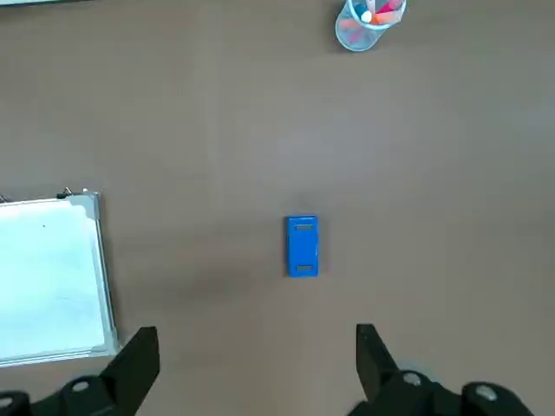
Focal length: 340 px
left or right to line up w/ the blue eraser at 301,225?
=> right
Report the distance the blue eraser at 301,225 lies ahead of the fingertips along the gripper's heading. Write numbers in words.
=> four hundred thirty-six millimetres
